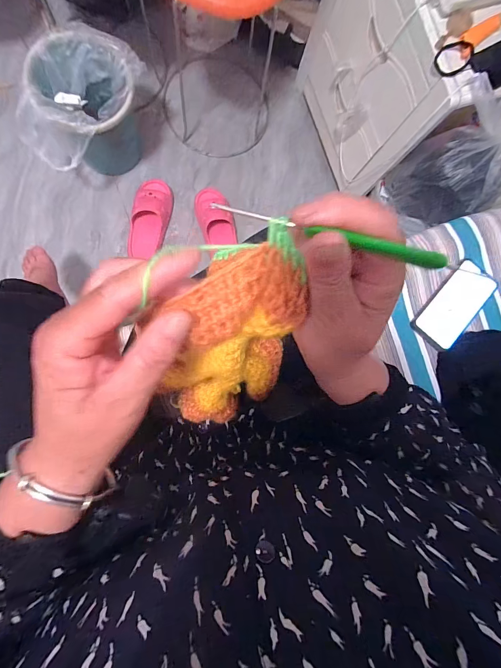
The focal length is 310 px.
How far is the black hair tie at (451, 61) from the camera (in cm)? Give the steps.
Edges: (434, 57), (472, 56)
Physical span across the line of sight ≈ 7.9 cm
Span in the image = √((472 - 434)² + (57 - 56)²) = 38 px
Depth = focal length · physical span / span in the image = 310 · 7.9 / 38 = 64.4 cm
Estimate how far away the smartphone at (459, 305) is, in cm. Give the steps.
Edges: (481, 270), (424, 340)
Physical span across the line of sight ≈ 15.7 cm
Span in the image = √((481 - 424)² + (340 - 270)²) = 90 px
Depth = focal length · physical span / span in the image = 310 · 15.7 / 90 = 54.1 cm
